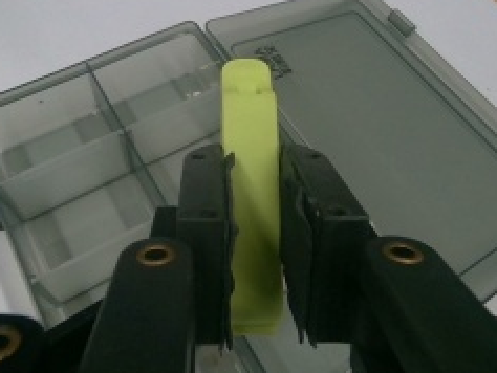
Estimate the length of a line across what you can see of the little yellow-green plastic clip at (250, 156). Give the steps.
Real size ≈ 5.6 cm
Edge pixels: (248, 59), (255, 333)
Size in pixels = √((255 − 248)² + (333 − 59)²) = 274 px
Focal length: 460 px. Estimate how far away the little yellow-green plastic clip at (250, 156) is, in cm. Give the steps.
Distance = focal length × real size / size in pixels = 460 × 5.6 / 274 = 9.4 cm
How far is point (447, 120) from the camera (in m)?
0.271
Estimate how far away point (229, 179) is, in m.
0.087
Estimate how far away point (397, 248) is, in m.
0.069
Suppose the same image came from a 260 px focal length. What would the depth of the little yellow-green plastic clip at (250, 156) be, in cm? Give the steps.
Distance = focal length × real size / size in pixels = 260 × 5.6 / 274 = 5.3 cm
